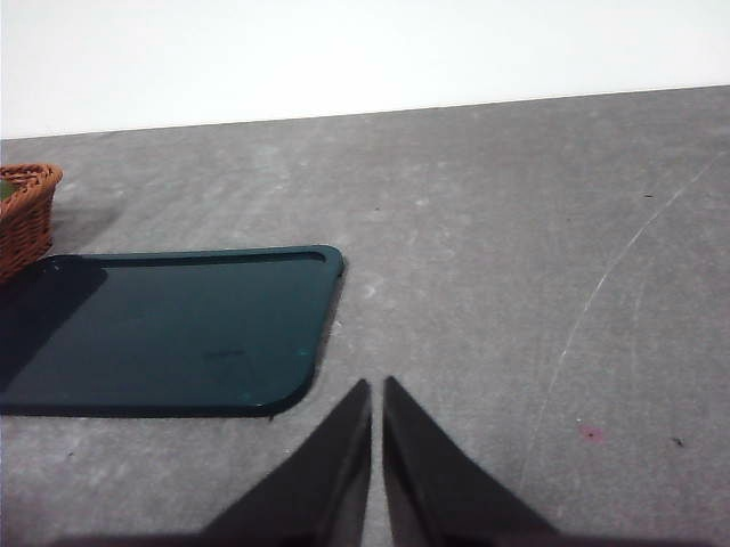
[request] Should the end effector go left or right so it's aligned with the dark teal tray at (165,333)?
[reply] left
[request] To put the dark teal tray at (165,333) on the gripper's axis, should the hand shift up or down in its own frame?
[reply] down
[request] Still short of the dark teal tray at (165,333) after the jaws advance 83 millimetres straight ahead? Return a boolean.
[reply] true
